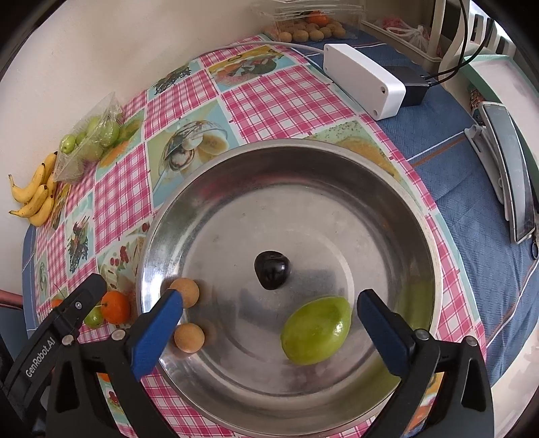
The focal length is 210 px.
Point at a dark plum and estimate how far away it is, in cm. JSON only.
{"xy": [271, 270], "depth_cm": 13.7}
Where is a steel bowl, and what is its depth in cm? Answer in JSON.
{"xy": [337, 162], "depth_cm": 14.2}
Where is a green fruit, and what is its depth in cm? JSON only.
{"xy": [315, 330], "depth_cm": 11.2}
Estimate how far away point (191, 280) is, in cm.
16.1
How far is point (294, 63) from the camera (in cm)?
21.8
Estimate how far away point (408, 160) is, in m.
0.16
